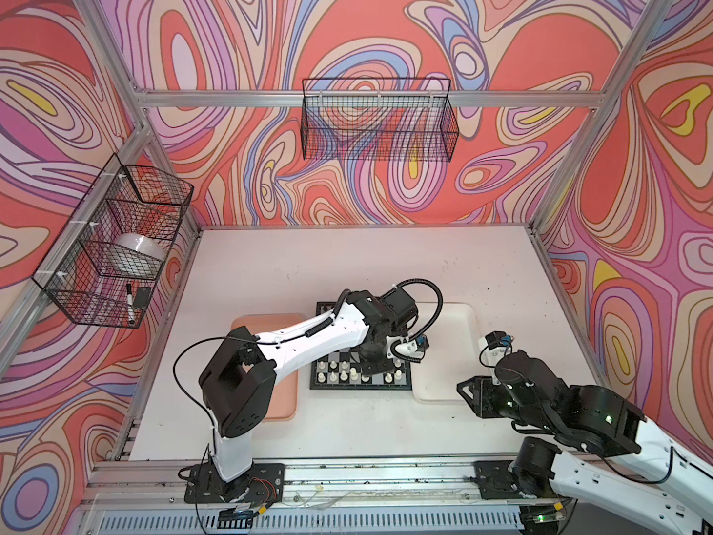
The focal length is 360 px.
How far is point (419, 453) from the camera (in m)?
0.793
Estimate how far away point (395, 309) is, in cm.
66.8
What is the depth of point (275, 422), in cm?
83.0
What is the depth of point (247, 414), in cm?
46.9
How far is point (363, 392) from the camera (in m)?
0.875
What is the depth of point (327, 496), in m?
0.739
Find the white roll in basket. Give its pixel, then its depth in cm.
(135, 254), 71.1 cm
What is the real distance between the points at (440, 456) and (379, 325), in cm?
41.9
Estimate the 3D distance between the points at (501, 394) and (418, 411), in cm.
28.8
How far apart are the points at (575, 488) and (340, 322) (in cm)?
48.8
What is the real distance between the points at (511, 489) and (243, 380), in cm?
63.1
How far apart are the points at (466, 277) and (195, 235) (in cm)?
92.6
